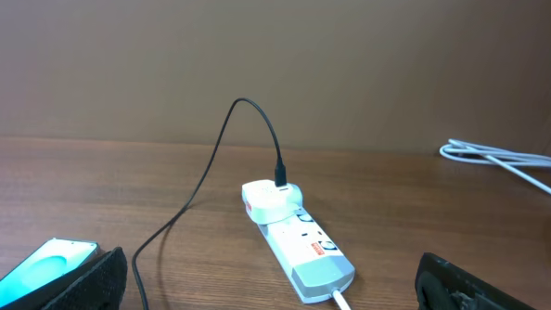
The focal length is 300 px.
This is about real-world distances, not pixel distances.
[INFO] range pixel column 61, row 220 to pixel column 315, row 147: 0.465 meters.
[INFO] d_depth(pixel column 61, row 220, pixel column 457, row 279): 0.329 meters.
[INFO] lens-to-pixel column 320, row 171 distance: 0.554 meters.
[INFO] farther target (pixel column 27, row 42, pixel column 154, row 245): Pixel column 27, row 42.
